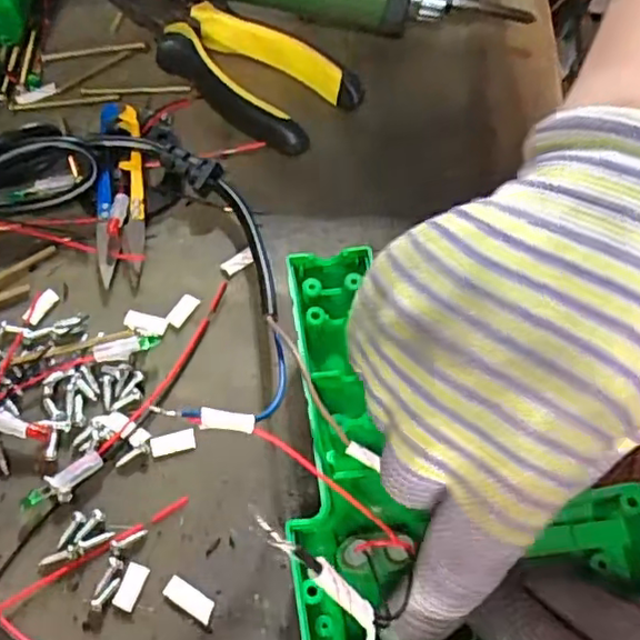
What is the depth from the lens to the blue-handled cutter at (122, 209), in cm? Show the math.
Edges: (114, 104), (110, 290)
Physical size across the view ≈ 8.6 cm
Apparent size = sqrt((114 - 110)^2 + (290 - 104)^2) = 186 px
Focal length ≈ 680 px
Depth = focal length * physical size / apparent size = 680 * 8.6 / 186 = 31.4 cm
